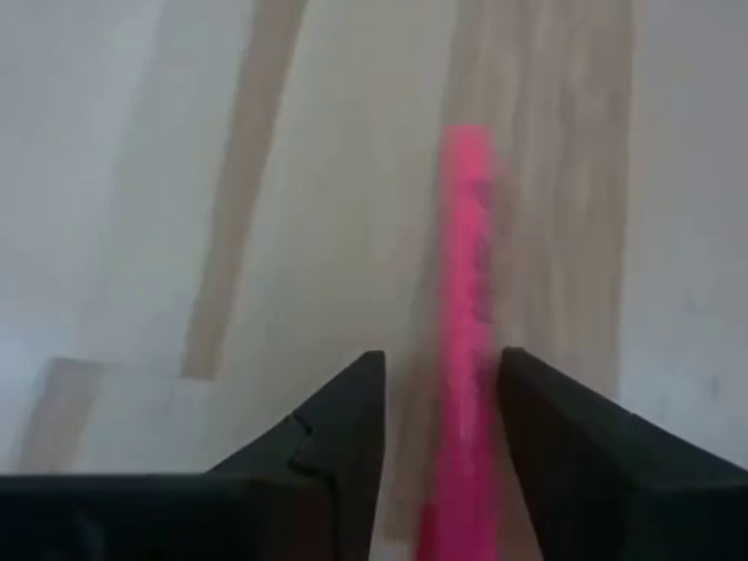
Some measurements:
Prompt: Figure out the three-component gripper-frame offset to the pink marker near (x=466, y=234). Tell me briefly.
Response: 0.6 cm right, 2.4 cm up and 2.3 cm forward, relative to the hand.

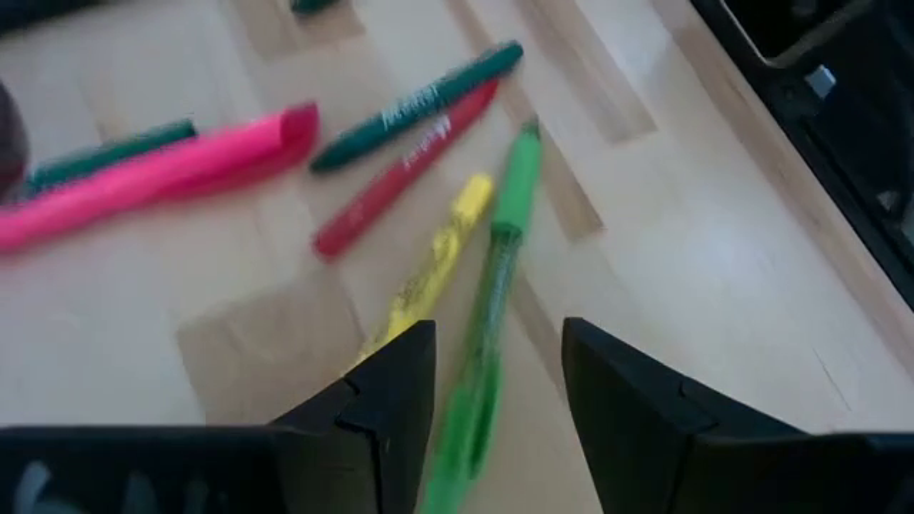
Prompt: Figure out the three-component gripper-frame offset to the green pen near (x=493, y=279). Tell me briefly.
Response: 0.0 cm left, 0.2 cm up and 3.3 cm forward, relative to the hand.

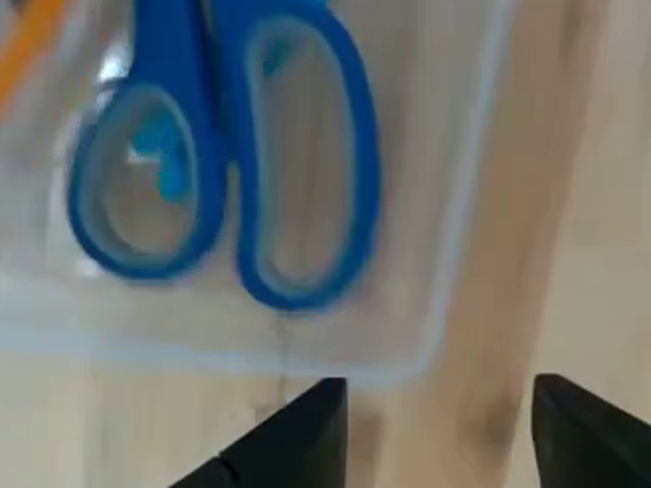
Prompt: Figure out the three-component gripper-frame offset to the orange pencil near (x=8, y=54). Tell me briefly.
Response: 9.1 cm left, 5.8 cm up and 4.8 cm forward, relative to the hand.

